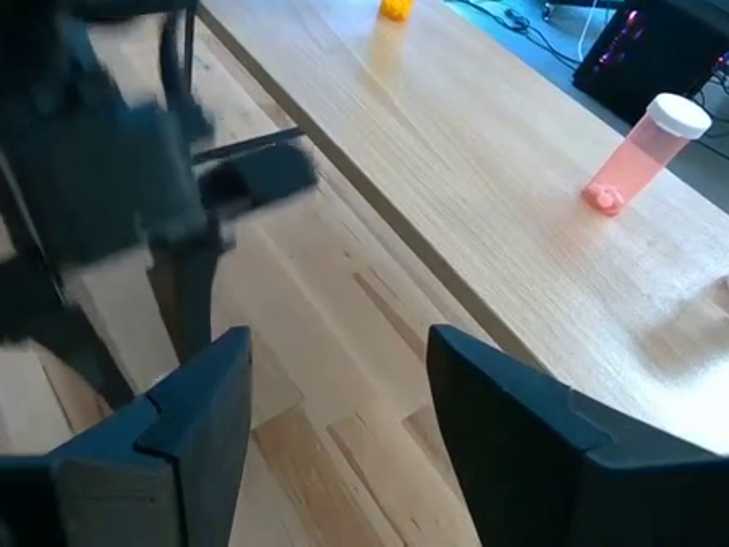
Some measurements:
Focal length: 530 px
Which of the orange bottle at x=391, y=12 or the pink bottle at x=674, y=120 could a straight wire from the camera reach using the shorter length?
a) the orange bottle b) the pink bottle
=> b)
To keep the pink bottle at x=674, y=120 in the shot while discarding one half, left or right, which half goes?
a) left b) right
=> a)
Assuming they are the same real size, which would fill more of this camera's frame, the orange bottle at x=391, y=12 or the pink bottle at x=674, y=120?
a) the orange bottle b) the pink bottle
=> b)
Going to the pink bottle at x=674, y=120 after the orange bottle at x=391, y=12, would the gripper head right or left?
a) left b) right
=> b)
